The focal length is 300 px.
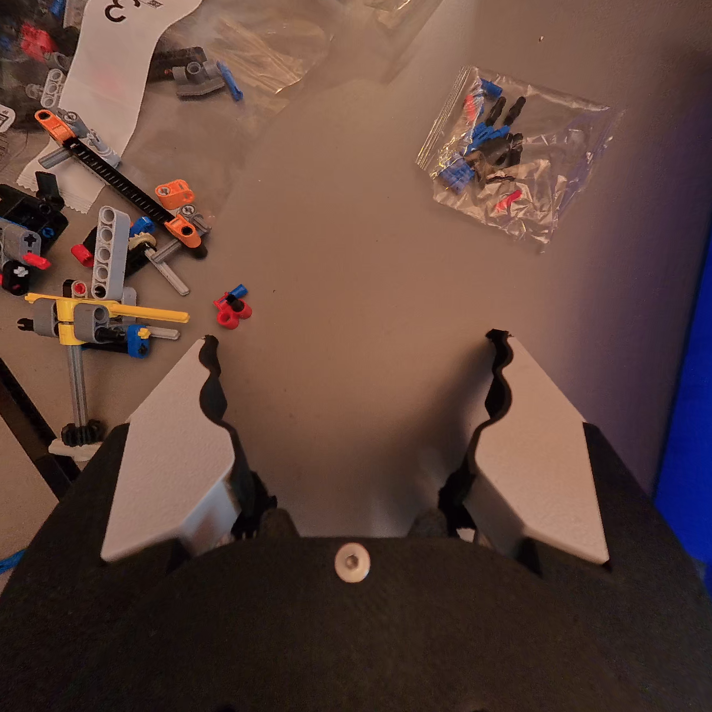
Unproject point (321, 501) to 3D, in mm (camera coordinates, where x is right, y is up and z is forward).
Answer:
(-15, -64, 132)

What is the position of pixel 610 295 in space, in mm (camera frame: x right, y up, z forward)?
(124, 29, 146)

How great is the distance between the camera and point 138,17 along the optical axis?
0.157 metres

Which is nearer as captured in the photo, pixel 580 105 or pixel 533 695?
pixel 533 695

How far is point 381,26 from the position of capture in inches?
6.99

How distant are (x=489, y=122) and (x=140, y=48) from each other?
19.0cm

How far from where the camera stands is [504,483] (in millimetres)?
66

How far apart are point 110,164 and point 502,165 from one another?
0.208 metres

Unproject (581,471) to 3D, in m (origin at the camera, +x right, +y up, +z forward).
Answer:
(0.052, -0.027, 0.069)

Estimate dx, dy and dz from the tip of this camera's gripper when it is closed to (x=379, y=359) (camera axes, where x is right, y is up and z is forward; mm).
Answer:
(11, -17, -9)

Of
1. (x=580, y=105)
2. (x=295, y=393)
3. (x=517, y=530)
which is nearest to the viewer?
(x=517, y=530)

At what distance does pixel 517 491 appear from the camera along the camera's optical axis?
0.065m

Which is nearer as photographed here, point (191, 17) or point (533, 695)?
point (533, 695)

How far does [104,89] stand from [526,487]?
0.261m

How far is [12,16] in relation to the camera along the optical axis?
0.167 metres

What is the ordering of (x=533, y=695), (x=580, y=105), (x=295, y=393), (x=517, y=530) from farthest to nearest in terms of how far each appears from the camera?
(x=580, y=105)
(x=295, y=393)
(x=517, y=530)
(x=533, y=695)

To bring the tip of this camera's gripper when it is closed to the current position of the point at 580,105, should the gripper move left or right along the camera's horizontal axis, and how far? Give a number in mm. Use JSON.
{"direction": "right", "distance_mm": 124}

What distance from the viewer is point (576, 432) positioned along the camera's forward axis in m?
0.079

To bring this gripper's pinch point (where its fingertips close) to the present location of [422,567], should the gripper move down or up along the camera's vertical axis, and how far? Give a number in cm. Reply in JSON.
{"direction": "down", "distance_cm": 4.9}

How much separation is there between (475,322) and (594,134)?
0.127 m

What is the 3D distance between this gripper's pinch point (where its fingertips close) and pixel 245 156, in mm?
113

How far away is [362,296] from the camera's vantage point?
0.489 feet

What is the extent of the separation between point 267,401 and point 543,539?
4.51 inches

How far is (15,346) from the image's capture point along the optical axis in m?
0.146

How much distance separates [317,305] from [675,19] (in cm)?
27.1

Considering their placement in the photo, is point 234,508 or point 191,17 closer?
point 234,508

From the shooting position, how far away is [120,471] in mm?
67
